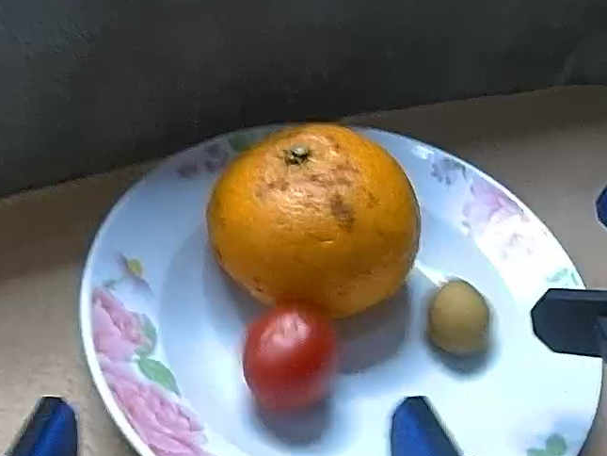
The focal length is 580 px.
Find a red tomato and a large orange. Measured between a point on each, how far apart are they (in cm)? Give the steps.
Red tomato: pixel (290, 346), depth ≈ 16.5 cm
Large orange: pixel (316, 210), depth ≈ 17.1 cm
Offset in the image plane ≈ 4.0 cm
Depth offset = 17.1 − 16.5 = 0.6 cm
Distance = √(offset in the image plane² + depth offset²) = √(4.0² + 0.6²) = 4.0 cm
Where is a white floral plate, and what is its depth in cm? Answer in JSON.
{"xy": [164, 320], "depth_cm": 18.9}
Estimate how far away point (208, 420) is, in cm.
16.5
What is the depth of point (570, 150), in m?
0.289
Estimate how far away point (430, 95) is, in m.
0.284
